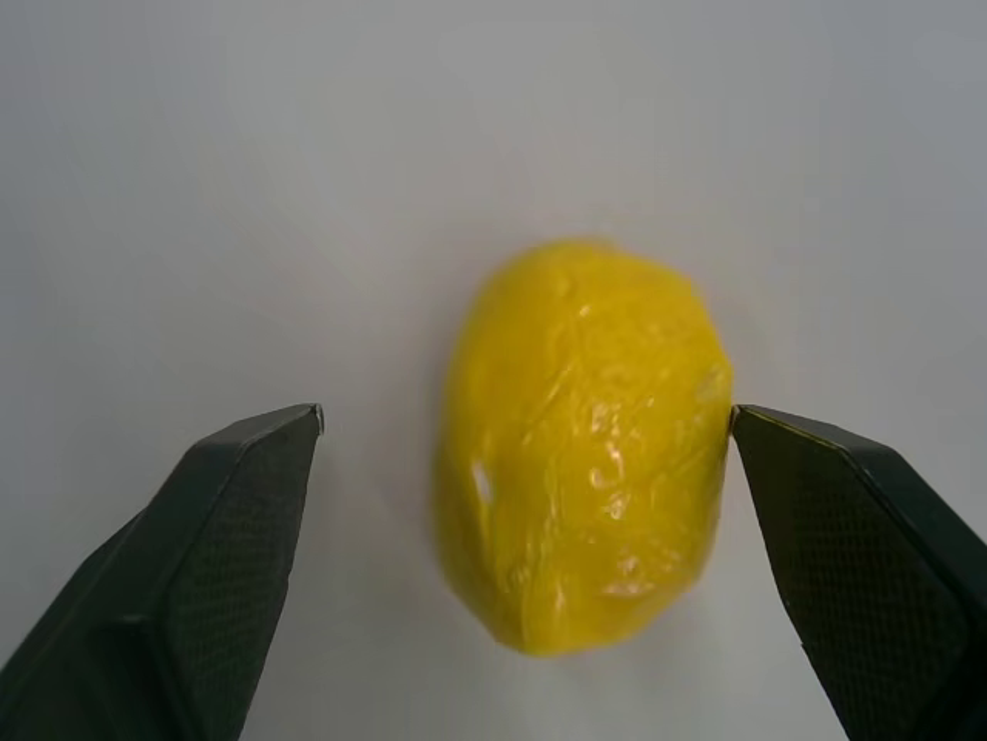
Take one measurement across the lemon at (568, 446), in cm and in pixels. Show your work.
True size ~ 4.3 cm
Edges: (441, 432), (723, 464)
Size in the image = sqrt((723 - 441)**2 + (464 - 432)**2) = 284 px
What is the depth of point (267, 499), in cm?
7.8
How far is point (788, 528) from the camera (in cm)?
8.1
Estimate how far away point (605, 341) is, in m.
0.09
